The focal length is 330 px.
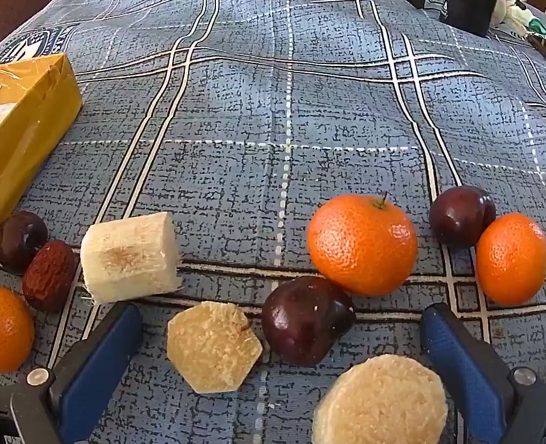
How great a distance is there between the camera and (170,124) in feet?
0.562

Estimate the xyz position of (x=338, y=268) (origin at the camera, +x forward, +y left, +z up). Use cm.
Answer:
(10.0, -2.0, -1.4)

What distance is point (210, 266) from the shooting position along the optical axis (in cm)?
12.4

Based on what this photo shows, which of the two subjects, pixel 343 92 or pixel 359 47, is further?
pixel 359 47

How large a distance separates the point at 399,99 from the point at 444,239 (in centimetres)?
10.6

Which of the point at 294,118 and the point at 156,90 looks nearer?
the point at 294,118

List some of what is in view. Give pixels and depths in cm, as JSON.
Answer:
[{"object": "yellow box", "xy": [15, 115], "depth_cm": 13.0}, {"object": "wrinkled red date", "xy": [51, 275], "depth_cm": 10.7}, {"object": "pale peeled cylinder", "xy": [131, 258], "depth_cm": 9.7}, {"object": "blue plaid tablecloth", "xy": [283, 105], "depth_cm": 17.3}, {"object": "dark plum", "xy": [305, 320], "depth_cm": 9.4}]

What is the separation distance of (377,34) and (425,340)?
0.649ft

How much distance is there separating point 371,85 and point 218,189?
0.121m

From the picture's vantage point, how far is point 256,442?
88mm

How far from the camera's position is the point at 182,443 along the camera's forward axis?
0.286ft

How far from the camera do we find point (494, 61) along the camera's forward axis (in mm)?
215

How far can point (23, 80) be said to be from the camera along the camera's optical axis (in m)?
0.176

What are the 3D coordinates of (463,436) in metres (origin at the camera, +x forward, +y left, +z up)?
(0.083, -0.065, -0.076)

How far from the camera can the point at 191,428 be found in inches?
3.55

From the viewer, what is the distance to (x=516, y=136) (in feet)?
0.516

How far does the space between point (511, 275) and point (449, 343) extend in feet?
0.118

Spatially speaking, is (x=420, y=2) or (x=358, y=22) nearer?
(x=358, y=22)
